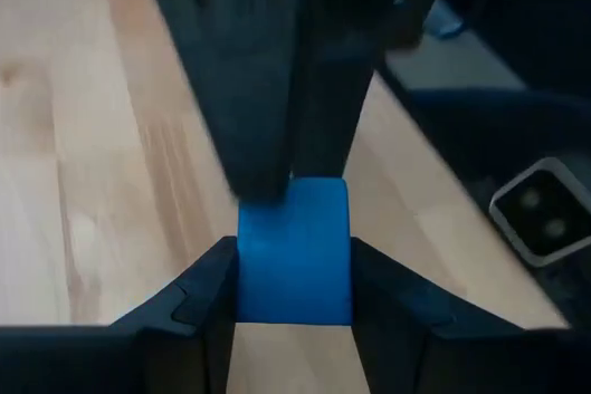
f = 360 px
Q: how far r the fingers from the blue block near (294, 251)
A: The separation between the fingertips and the blue block near (294, 251) measures 18 mm.
